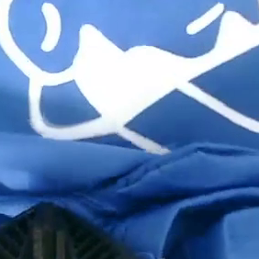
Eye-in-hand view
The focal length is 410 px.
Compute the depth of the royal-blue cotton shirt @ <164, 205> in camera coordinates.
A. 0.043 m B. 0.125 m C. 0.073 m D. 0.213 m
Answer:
B
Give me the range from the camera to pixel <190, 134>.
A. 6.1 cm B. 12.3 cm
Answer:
B
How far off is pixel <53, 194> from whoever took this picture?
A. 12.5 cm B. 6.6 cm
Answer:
A
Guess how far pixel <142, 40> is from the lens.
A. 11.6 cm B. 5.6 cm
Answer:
A
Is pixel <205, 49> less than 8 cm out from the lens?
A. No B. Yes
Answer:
A
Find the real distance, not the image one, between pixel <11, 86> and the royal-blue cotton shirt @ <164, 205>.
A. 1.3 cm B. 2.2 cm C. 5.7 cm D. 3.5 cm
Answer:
C
